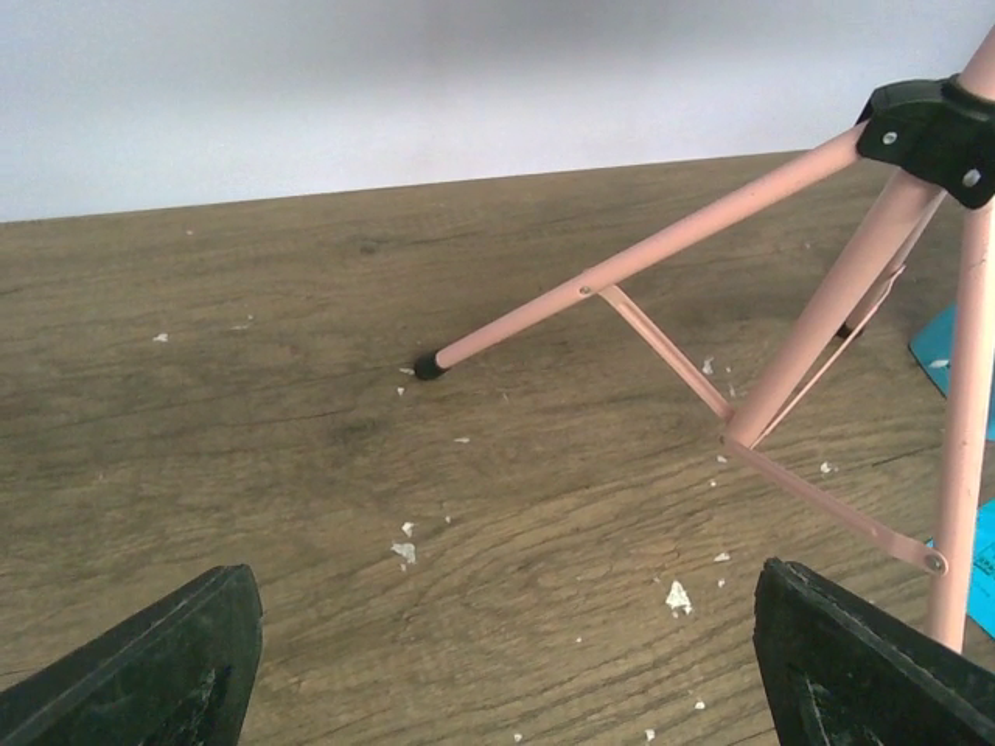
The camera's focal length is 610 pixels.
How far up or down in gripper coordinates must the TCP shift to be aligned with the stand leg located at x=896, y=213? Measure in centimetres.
up: 2.9 centimetres
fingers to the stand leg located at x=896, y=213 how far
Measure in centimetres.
approx 24.5 centimetres
